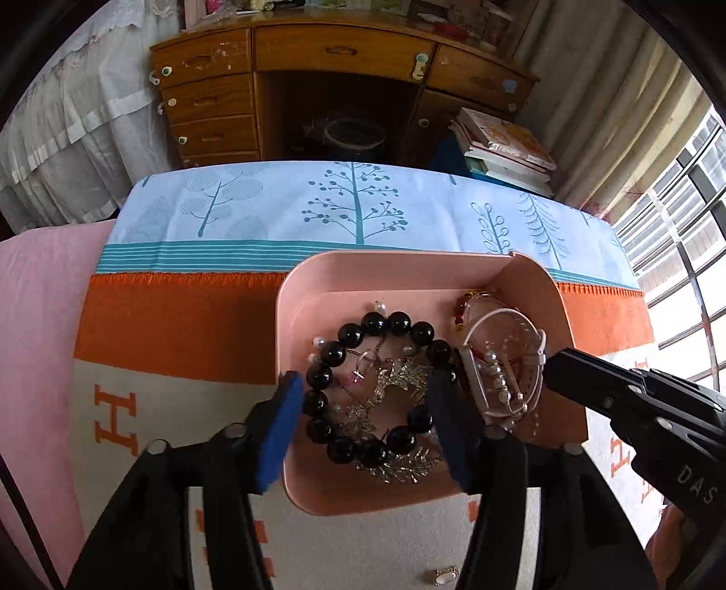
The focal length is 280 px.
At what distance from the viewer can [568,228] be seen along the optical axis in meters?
0.266

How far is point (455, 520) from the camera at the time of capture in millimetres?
134

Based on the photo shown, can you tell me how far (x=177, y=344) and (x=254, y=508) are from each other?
11.4 centimetres

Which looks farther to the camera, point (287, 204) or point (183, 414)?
point (287, 204)

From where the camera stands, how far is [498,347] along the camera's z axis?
0.177m

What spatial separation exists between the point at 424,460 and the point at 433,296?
109mm

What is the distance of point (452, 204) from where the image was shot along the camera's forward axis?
23.9cm

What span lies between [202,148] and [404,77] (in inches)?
28.64

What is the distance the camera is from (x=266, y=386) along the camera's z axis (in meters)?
0.155

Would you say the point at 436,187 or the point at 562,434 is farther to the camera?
the point at 436,187

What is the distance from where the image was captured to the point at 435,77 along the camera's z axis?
57.7 centimetres

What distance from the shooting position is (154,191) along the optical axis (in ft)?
0.664

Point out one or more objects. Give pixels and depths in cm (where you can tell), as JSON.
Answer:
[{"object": "bin", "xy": [353, 135], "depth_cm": 93.8}, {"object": "tree-print cloth", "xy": [353, 214], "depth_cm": 21.5}, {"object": "pink jewelry box", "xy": [291, 300], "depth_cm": 14.8}, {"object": "white watch", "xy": [530, 363], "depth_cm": 14.9}, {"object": "wooden desk", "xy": [341, 46]}, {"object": "black bead bracelet", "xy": [386, 324]}]

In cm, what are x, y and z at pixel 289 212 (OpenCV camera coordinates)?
(-5.7, -7.6, 20.9)

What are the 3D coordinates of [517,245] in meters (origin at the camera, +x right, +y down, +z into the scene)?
(0.150, -0.059, 0.233)

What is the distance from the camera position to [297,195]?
0.714 ft

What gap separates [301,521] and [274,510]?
0.017 m

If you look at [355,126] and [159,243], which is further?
[355,126]
